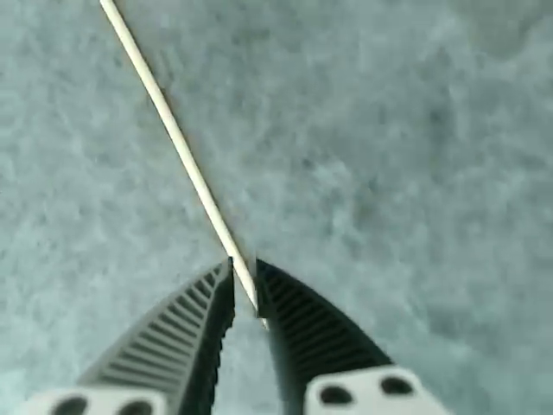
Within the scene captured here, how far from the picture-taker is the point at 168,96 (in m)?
0.174

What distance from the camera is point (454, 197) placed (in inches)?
6.57

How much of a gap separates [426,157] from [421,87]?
0.028 metres

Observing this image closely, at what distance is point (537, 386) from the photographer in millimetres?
191

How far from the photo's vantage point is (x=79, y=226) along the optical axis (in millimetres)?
206

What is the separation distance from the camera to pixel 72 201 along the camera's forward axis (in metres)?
0.203

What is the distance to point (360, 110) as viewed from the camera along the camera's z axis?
0.531 feet

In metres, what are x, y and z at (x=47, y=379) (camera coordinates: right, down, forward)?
(-0.133, 0.107, 0.238)

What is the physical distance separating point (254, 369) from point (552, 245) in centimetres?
15.1

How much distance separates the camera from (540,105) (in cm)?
15.4

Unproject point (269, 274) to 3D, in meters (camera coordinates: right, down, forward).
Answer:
(0.000, 0.022, 0.118)

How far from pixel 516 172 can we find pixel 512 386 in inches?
4.31

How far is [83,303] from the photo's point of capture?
0.715 feet

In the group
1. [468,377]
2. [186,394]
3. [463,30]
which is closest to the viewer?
[186,394]

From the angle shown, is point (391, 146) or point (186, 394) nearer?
point (186, 394)

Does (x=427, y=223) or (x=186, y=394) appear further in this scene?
(x=427, y=223)
